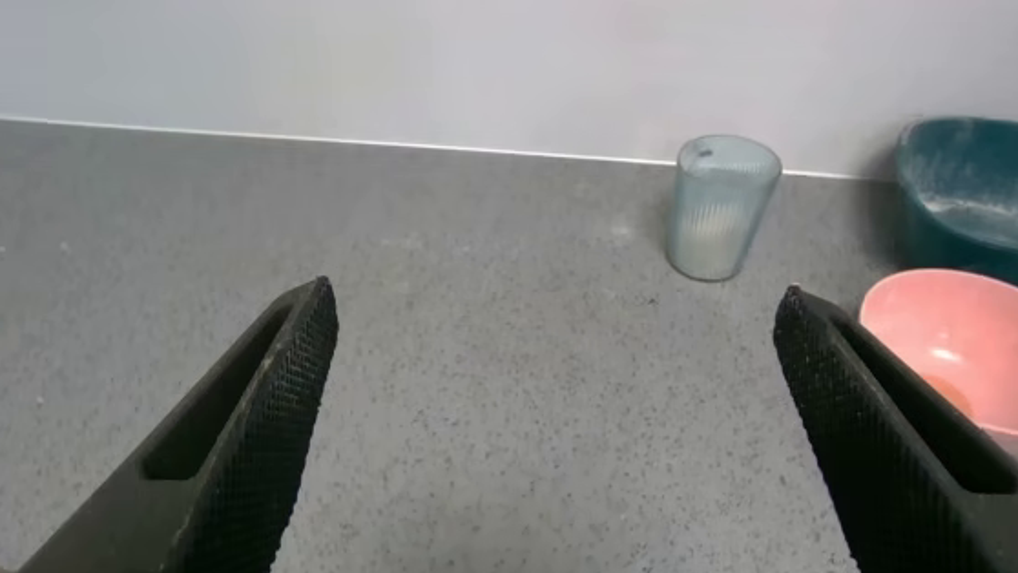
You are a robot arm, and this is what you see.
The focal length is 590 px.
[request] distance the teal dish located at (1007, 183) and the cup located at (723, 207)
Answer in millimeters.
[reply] about 329mm
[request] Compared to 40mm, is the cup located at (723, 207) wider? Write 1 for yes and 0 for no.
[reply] 1
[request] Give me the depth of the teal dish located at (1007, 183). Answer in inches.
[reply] about 23in
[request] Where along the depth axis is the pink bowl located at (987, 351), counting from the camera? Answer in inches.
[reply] about 17in
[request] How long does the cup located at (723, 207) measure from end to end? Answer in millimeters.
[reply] about 128mm
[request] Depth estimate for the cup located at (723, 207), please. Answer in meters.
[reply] about 0.49m
